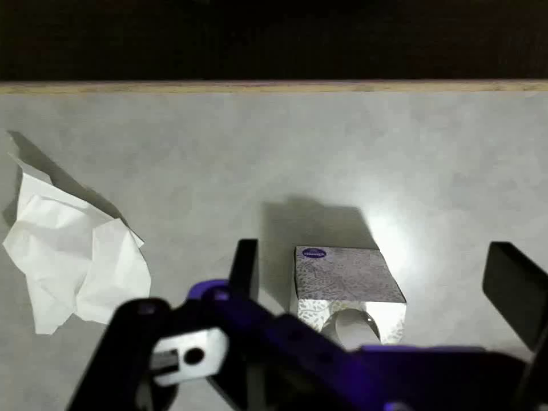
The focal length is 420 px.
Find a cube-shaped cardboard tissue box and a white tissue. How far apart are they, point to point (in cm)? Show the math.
Cube-shaped cardboard tissue box: pixel (343, 283), depth ~ 46.3 cm
White tissue: pixel (72, 247), depth ~ 52.7 cm
Gap in the image plane ~ 33.6 cm
Depth gap = 52.7 - 46.3 = 6.4 cm
Total distance = sqrt(gap in the image plane**2 + depth gap**2) = sqrt(33.6**2 + 6.4**2) = 34.2 cm
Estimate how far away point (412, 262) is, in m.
0.563
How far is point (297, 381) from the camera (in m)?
0.081
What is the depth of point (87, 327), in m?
0.601
